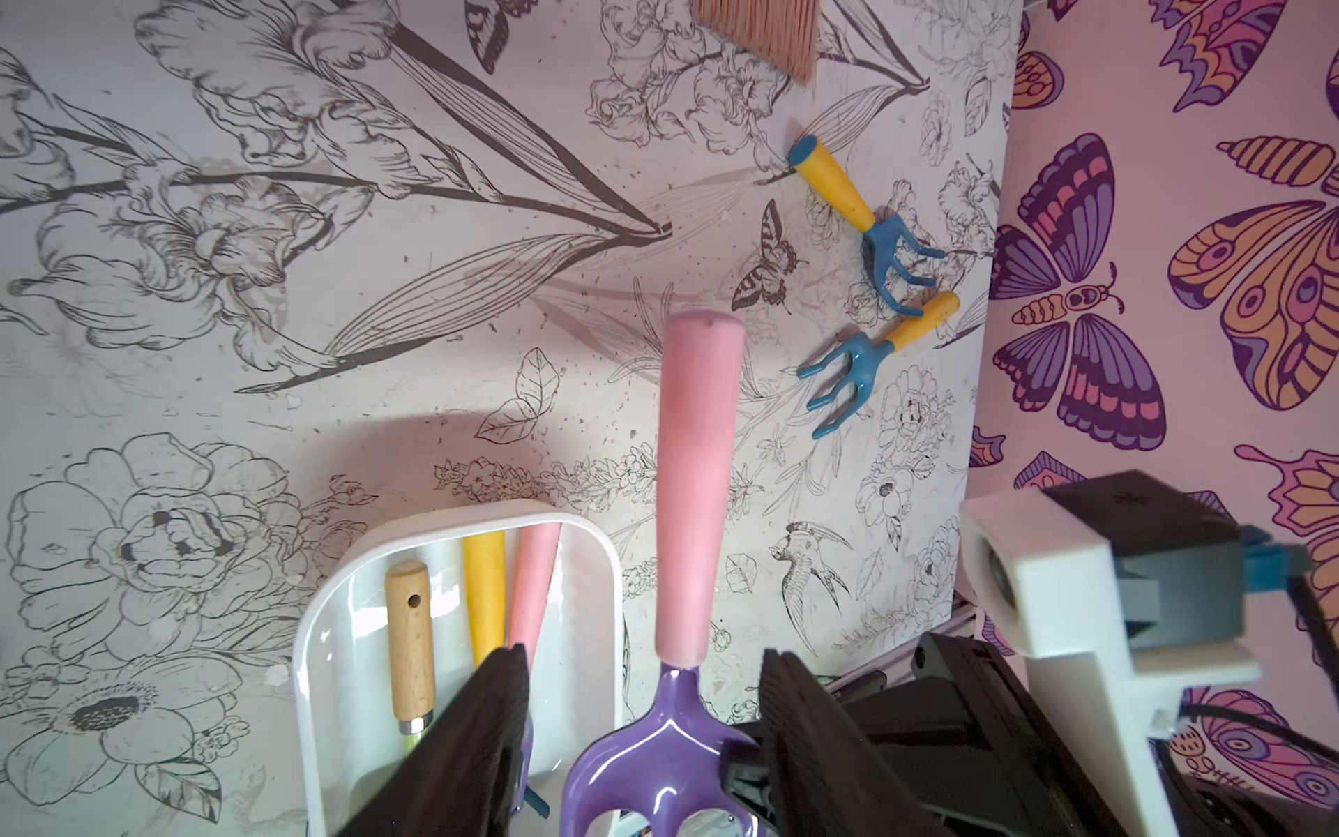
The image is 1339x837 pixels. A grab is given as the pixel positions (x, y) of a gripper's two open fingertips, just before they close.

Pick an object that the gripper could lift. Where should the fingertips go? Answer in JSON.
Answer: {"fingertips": [[873, 324], [885, 370]]}

